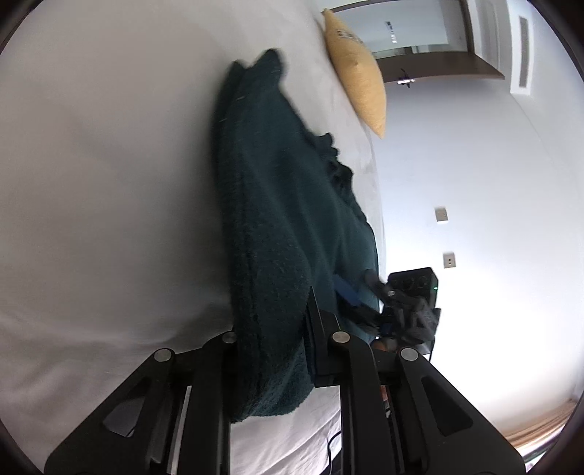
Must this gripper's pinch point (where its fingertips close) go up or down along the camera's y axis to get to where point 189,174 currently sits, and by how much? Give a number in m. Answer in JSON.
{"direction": "up", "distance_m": 0.065}

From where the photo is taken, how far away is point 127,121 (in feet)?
0.227

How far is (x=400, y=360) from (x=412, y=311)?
172 millimetres

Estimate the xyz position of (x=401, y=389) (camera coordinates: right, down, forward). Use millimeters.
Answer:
(39, 52, 56)

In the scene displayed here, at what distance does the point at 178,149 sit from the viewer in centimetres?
9.5

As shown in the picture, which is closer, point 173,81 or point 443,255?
point 173,81

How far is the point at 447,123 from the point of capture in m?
1.592

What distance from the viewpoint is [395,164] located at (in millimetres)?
1761

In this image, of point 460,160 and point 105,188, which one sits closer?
point 105,188

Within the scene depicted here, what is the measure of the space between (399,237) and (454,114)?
149.6 centimetres

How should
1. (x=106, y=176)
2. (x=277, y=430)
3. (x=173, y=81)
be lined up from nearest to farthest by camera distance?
(x=106, y=176)
(x=173, y=81)
(x=277, y=430)

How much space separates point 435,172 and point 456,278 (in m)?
0.891

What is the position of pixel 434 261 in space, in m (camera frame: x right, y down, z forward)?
(1.083, 0.184, 1.406)

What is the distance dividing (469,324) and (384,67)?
107.71 inches

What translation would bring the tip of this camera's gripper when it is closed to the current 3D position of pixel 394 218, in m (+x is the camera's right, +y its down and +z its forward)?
(0.849, -0.175, 1.516)

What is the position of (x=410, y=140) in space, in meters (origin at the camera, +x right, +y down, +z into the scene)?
(1.153, -0.893, 1.744)

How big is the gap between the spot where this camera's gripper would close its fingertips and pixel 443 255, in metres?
1.705

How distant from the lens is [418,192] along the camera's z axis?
1.597 m

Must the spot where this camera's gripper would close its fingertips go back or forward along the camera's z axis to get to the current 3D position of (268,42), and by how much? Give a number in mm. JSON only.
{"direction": "forward", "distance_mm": 47}

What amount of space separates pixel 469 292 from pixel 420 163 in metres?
1.149

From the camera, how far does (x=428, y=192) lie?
1555mm

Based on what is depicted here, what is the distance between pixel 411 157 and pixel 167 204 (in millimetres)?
2101

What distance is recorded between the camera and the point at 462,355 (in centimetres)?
110.5

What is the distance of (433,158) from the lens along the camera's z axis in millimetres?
1597

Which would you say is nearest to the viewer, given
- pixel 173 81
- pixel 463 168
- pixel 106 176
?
pixel 106 176

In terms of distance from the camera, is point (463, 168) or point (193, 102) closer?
point (193, 102)

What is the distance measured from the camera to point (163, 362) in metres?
0.062
